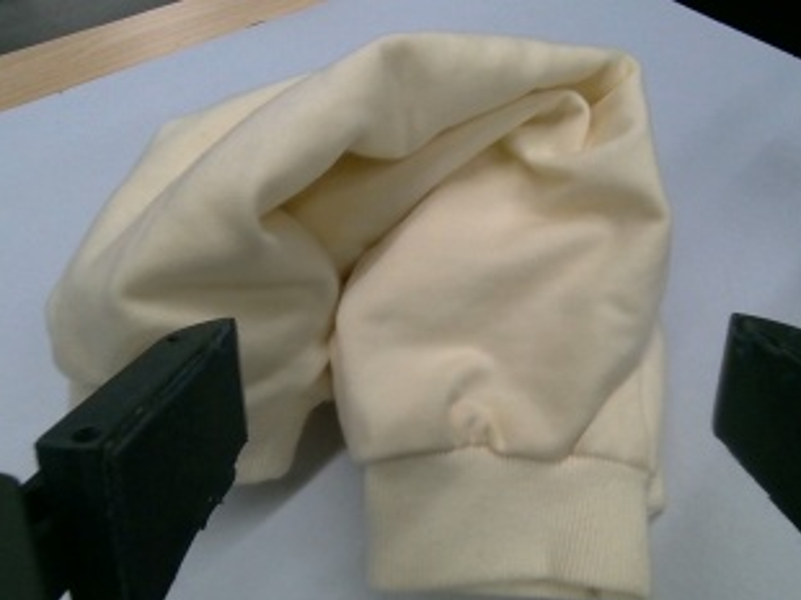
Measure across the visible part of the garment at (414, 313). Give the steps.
Actual span ≈ 16.8 cm
Endpoints: (50, 303), (657, 321)
Apparent span = √((657 − 50)² + (321 − 303)²) = 607 px
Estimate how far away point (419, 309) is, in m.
0.17
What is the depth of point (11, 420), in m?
0.20
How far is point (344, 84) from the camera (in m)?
0.15
